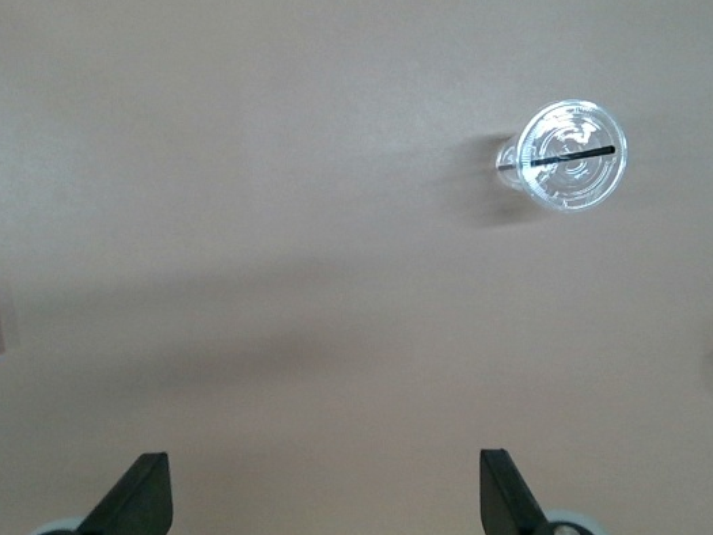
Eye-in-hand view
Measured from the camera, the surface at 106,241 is 24.1in away.
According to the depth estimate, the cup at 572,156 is 18.1in from the camera.
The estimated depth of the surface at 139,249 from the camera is 24.2in.
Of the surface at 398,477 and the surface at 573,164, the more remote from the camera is the surface at 398,477.
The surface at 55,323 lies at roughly 24.7in from the camera.
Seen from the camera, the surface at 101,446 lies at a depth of 25.7in.
